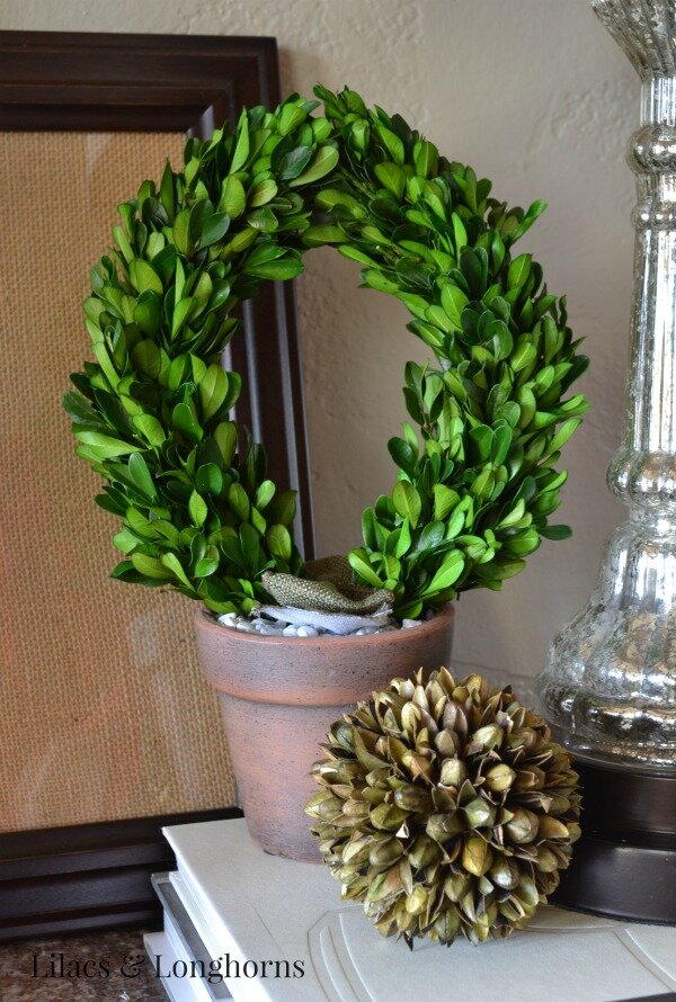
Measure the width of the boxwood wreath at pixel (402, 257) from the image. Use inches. About 9.9 inches.
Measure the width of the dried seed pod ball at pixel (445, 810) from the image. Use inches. About 4.7 inches.
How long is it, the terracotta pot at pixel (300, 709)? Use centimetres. About 13.8 centimetres.
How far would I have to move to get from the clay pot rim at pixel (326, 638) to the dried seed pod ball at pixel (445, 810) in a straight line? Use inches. About 4.6 inches.
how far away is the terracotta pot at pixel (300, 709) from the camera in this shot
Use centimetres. About 82.4 centimetres.
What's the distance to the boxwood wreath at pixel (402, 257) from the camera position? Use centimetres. About 87.9 centimetres.
